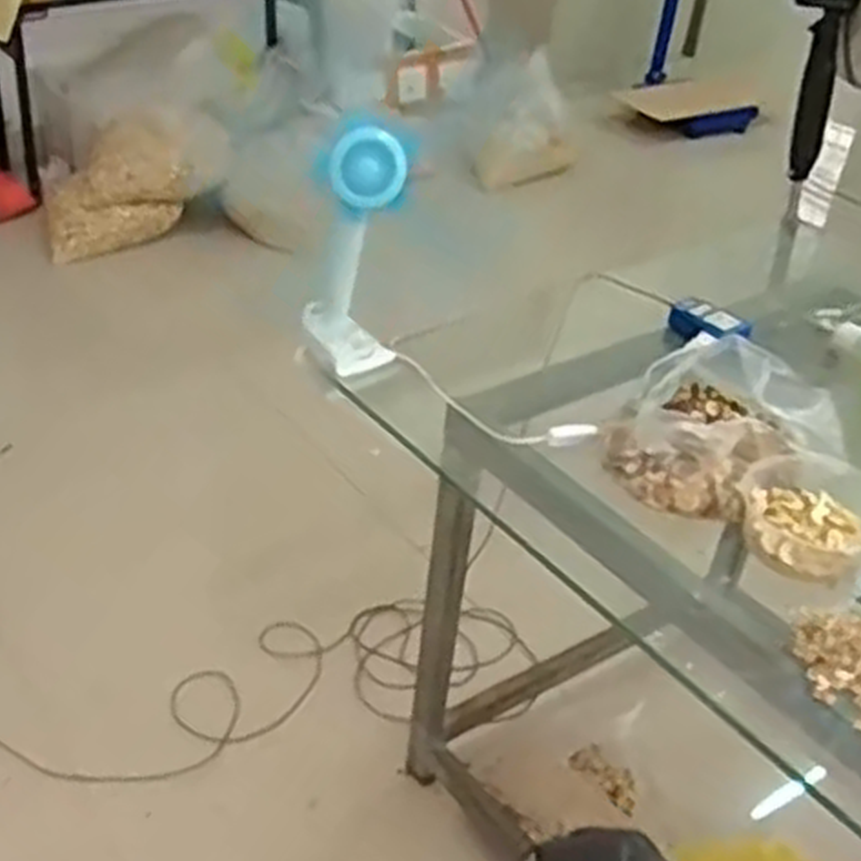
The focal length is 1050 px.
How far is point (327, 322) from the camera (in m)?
1.177
